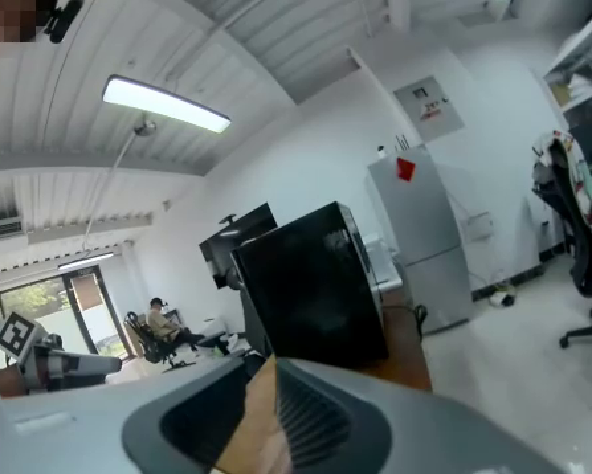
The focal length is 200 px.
Query: Less than 0.31 m from the camera: is that where the black box at (309, 284) is?
Result: nope
Query: Depth estimate for the point at (313, 147), please. Answer in meters. Round it.
Result: 2.3 m
Query: Find the depth of the point at (441, 277). Answer in meters. Round it.
Result: 1.4 m
Query: Is the separation between the point at (204, 274) and the camera under 2 m?
Result: nope
Query: What distance separates the point at (240, 163) from the camera? Answer in meters. Round it.
Result: 2.6 m
